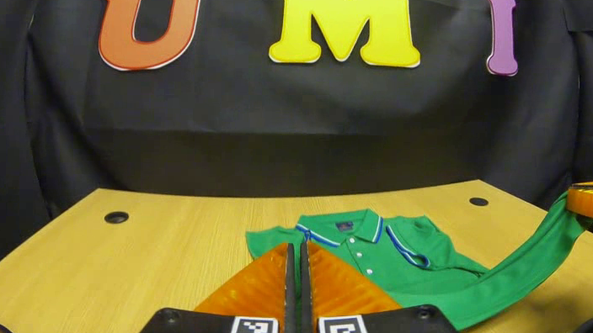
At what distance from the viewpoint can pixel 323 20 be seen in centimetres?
48.7

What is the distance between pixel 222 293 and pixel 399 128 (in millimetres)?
567

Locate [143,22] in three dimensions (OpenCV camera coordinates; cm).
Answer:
(-36.2, -36.7, 46.5)

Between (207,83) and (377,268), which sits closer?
(377,268)

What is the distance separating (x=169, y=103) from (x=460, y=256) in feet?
2.10

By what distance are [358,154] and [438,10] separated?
0.46 m

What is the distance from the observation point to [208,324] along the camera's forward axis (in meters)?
0.07

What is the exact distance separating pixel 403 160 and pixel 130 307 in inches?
24.93

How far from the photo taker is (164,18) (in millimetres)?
469

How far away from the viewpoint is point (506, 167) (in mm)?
616

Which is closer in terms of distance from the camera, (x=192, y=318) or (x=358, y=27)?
(x=192, y=318)

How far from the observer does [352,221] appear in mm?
486

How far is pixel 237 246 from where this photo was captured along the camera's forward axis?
421mm

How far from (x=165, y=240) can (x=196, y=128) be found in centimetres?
27.3

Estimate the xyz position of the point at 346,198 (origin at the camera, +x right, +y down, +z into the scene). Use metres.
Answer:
(0.116, 0.087, 0.617)

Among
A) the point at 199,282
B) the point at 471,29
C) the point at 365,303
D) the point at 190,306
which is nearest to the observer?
the point at 365,303

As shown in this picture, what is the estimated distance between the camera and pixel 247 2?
1.546 feet

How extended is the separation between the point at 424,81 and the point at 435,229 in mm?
368

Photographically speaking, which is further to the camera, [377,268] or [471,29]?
[471,29]

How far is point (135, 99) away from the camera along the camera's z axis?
50.8 centimetres

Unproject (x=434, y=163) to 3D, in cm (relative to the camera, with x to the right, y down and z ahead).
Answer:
(35.4, 0.0, 63.1)

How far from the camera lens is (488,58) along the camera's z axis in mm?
513

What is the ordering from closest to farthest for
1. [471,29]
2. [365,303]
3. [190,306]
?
[365,303]
[190,306]
[471,29]
